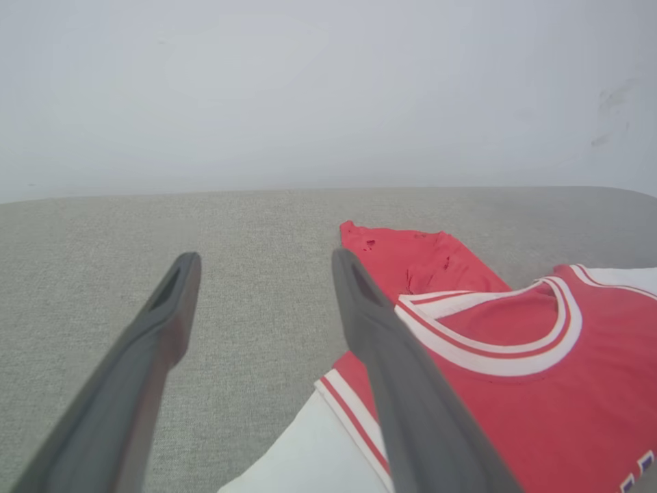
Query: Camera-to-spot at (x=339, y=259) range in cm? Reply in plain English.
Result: The depth is 9.9 cm.
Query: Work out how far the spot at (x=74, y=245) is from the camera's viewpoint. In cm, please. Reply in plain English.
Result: 31.0 cm from the camera.
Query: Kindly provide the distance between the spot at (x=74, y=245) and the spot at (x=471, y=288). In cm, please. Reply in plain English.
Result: 37.6 cm or so.
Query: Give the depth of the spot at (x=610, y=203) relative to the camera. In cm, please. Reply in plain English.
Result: About 53.7 cm.
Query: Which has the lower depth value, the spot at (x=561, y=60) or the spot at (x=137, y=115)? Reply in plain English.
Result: The spot at (x=137, y=115) is nearer.
